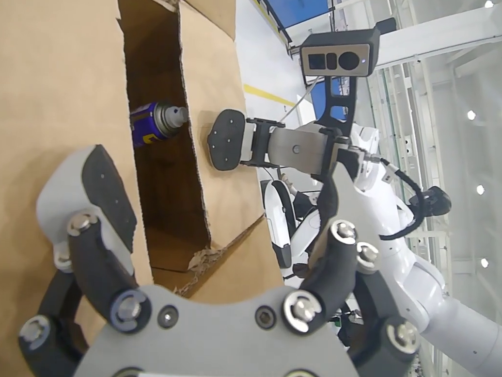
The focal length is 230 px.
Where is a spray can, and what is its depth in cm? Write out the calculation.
Position in the image: (155, 123)
Endpoints: (153, 102), (163, 139)
Apparent size = sqrt((163 - 153)^2 + (139 - 102)^2) = 38 px
Real size ≈ 4.0 cm
Distance from the camera = focal length * real size / apparent size = 230 * 4.0 / 38 = 24.2 cm
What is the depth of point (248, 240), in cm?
24.0
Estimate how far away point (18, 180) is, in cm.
9.0
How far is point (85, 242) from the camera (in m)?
0.07
